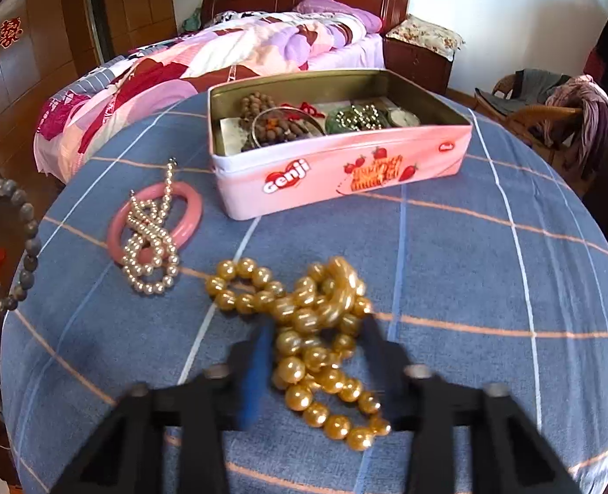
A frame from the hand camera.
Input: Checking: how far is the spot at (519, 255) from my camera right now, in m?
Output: 0.145 meters
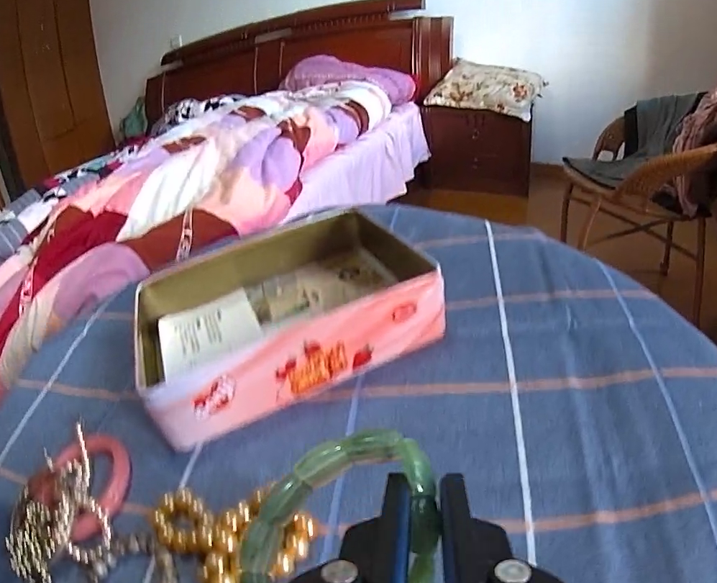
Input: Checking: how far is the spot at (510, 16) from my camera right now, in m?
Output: 1.954 meters
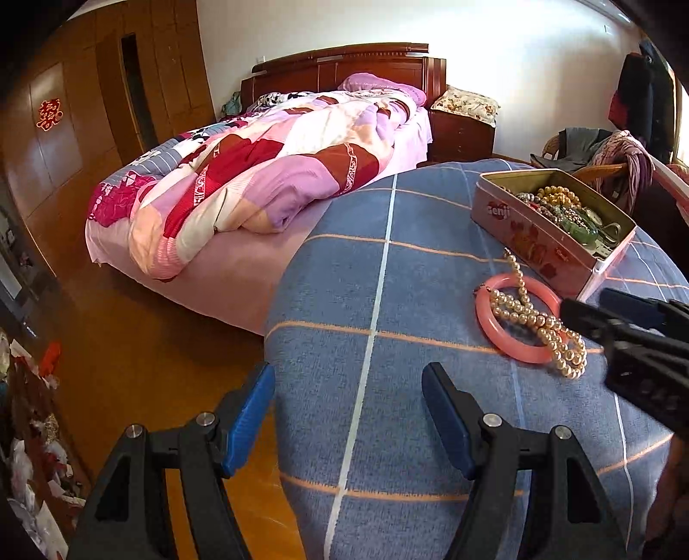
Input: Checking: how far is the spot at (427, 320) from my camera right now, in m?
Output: 0.161 meters
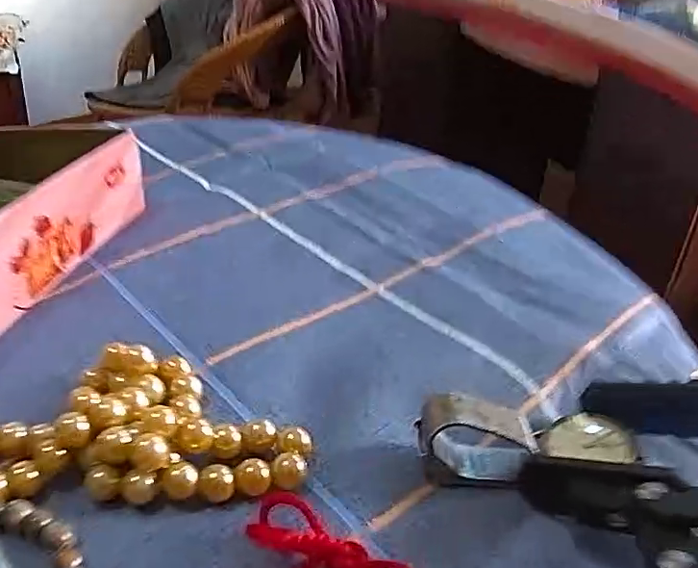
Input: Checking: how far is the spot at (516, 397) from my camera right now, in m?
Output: 0.211 meters
